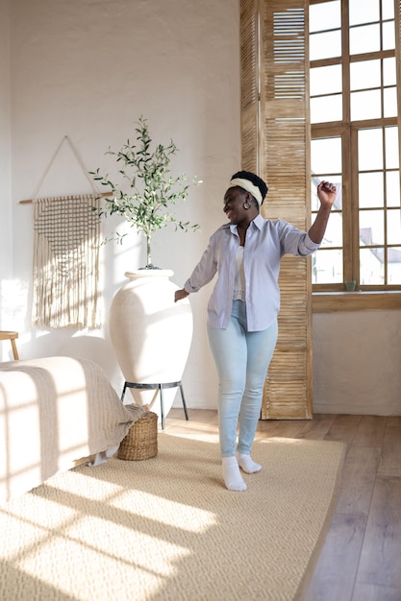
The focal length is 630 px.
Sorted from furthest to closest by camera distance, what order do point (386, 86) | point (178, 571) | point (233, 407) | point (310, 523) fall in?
point (386, 86) > point (233, 407) > point (310, 523) > point (178, 571)

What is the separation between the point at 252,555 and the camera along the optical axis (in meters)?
1.97

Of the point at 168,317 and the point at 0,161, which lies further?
the point at 0,161

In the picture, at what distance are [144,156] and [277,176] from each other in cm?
108

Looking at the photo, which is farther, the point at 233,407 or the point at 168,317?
the point at 168,317

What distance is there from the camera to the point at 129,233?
4.82 meters

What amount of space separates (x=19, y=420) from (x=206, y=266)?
1.10 m

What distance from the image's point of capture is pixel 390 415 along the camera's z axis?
14.3ft

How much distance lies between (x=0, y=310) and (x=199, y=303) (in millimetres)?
1706

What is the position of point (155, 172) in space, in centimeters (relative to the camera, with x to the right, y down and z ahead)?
(-30, -85, 418)

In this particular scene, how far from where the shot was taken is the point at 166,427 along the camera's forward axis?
4.00m

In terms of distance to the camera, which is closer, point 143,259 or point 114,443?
point 114,443

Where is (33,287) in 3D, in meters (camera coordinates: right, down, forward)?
(-1.37, -0.11, 5.18)

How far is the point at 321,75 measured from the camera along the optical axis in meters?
4.76

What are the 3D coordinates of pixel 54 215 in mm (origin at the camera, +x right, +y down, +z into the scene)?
(-1177, -685, 5090)

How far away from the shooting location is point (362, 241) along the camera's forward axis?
183 inches

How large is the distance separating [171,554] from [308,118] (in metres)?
3.10

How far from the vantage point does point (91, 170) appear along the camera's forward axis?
495 centimetres

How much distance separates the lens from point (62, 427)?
274 centimetres

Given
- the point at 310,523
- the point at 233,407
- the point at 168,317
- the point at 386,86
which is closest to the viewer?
the point at 310,523

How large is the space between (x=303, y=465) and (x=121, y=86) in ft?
10.6

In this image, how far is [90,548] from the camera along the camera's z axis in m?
2.02

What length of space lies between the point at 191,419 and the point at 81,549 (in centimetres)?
229
